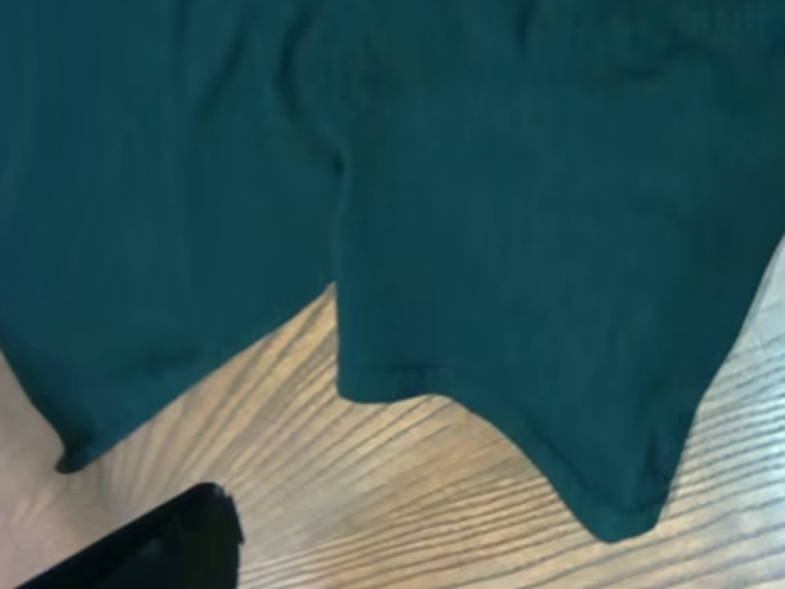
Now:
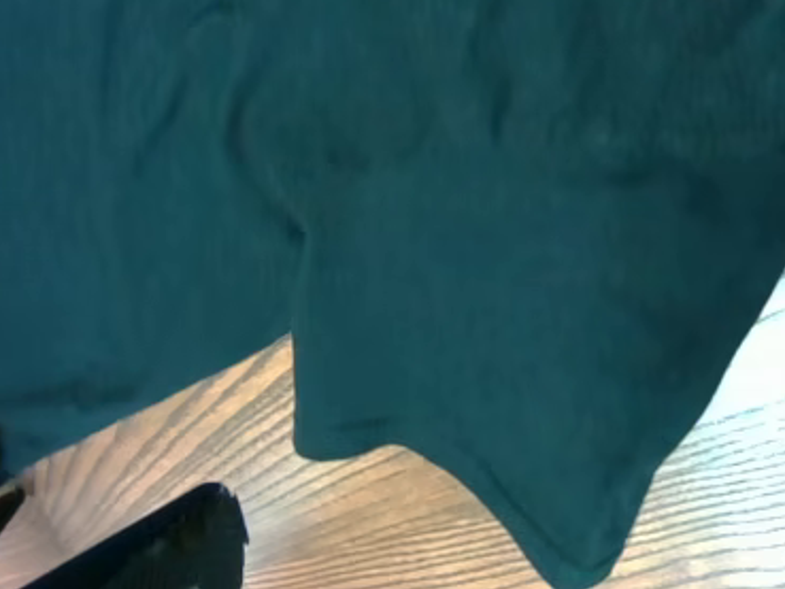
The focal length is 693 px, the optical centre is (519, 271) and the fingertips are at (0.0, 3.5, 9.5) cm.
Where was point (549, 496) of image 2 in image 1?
[588, 438]
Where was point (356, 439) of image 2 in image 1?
[398, 383]
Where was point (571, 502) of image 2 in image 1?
[607, 438]
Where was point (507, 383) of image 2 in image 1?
[538, 312]
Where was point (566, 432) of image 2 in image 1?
[602, 363]
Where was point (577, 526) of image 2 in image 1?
[614, 464]
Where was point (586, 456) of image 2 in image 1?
[620, 387]
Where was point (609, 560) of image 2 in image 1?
[651, 506]
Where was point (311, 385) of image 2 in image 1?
[353, 328]
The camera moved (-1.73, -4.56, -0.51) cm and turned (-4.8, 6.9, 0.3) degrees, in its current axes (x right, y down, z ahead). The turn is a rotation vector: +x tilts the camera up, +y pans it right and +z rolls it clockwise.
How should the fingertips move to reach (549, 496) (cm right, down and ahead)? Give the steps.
Same point in image 1: (588, 438)
Lens distortion: small
Without the rotation = (588, 438) rotated by (4.8, -6.9, -0.3) degrees = (505, 377)
Shift in y = 377 - 496 = -119 px
Pixels from centre = 377 - 271 = 106 px
Depth = (focal length × move down - pixels from centre × move ahead) / shift = (693 × (-4.56) - 106 × (-0.51)) / (-119) = (-3160.08 - (-54.06)) / (-119) = -3106.02 / (-119) = 26.1 cm
Right of the camera = (x - centre x) × depth / focal length = (549 - 519) × 26.1 / 693 = 1.1 cm
Down from the camera = (y - centre y) × depth / focal length = (496 - 271) × 26.1 / 693 = 8.5 cm
Offset = (right, down, depth) - fingertips = (1.1, 8.5, 26.1) - (0.0, 3.5, 9.5) = (1.1, 5.0, 16.6) cm
Between the fingers? no
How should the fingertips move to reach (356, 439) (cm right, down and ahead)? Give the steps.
Same point in image 1: (398, 383)
Lens distortion: small
Without the rotation = (398, 383) rotated by (4.8, -6.9, -0.3) degrees = (312, 327)
Shift in y = 327 - 439 = -112 px
Pixels from centre = 327 - 271 = 56 px
Depth = (focal length × move down - pixels from centre × move ahead) / shift = (693 × (-4.56) - 56 × (-0.51)) / (-112) = (-3160.08 - (-28.56)) / (-112) = -3131.52 / (-112) = 28.0 cm
Right of the camera = (x - centre x) × depth / focal length = (356 - 519) × 28.0 / 693 = -6.6 cm
Down from the camera = (y - centre y) × depth / focal length = (439 - 271) × 28.0 / 693 = 6.8 cm
Offset = (right, down, depth) - fingertips = (-6.6, 6.8, 28.0) - (0.0, 3.5, 9.5) = (-6.6, 3.3, 18.5) cm
Between the fingers? no
